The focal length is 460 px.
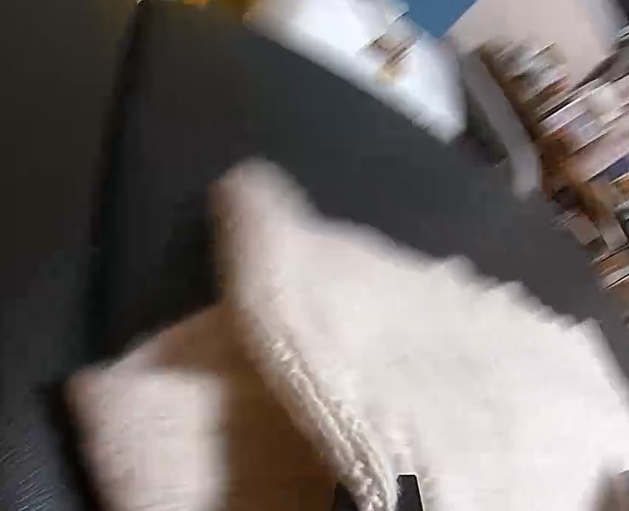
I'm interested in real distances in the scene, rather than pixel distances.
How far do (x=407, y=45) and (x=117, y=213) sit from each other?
846 millimetres

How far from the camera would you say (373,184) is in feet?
1.156

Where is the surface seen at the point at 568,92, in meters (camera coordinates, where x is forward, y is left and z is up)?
(1.356, -0.835, 0.618)

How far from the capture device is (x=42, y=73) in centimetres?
21.0

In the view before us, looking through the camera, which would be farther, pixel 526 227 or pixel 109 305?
pixel 526 227

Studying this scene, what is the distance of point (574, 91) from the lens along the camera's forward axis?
4.909 ft

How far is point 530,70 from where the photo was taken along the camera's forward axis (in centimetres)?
132.6

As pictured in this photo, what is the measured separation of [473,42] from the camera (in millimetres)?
1361

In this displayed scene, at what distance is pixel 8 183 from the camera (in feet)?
0.552

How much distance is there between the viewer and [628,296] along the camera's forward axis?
2509 mm

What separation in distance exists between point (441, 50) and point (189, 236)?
3.465ft

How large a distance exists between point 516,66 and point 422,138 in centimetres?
114.9

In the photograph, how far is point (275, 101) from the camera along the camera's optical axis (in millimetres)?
332

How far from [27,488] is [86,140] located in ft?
0.530

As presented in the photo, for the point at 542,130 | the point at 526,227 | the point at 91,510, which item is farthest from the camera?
the point at 542,130

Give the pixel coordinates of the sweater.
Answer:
[423,352]

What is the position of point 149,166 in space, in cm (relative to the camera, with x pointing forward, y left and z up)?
(22.3, 8.4, 4.9)

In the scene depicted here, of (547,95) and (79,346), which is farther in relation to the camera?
(547,95)
